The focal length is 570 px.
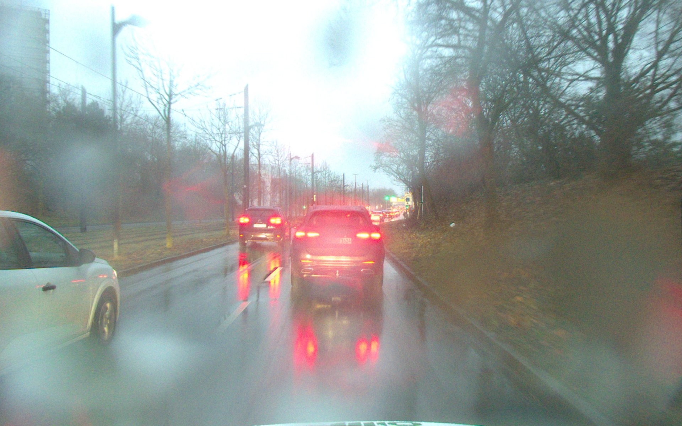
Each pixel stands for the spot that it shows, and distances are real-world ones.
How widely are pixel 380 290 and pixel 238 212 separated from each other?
13.0 m

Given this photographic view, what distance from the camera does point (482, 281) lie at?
10.3 meters

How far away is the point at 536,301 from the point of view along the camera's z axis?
7722 millimetres

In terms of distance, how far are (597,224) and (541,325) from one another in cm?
459

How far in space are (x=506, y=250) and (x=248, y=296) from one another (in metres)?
5.77

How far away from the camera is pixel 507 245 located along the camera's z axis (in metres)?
13.2

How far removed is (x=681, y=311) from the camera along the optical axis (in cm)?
559

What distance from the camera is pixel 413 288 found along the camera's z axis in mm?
10410

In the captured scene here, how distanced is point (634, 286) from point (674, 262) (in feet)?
2.17

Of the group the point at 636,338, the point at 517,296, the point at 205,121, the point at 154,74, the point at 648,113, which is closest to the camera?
the point at 636,338

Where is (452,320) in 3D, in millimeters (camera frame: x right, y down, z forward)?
(1494, 1492, 8088)

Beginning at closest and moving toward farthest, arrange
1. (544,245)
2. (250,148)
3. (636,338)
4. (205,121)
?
(636,338) < (544,245) < (205,121) < (250,148)

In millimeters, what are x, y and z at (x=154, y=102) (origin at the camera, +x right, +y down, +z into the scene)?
(-6594, -3498, 19678)

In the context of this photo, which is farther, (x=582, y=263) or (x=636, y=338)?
(x=582, y=263)

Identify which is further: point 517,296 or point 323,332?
point 323,332

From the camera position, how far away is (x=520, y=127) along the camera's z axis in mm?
21230

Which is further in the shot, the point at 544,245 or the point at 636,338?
the point at 544,245

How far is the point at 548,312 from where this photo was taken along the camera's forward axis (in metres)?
7.05

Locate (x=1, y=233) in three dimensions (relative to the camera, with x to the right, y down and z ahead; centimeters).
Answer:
(-274, 18, 455)

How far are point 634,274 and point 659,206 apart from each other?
2.76 meters

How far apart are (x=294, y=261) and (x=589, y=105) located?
13112mm

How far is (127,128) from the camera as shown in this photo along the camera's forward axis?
3971 cm

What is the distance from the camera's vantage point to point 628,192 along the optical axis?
11.2 metres
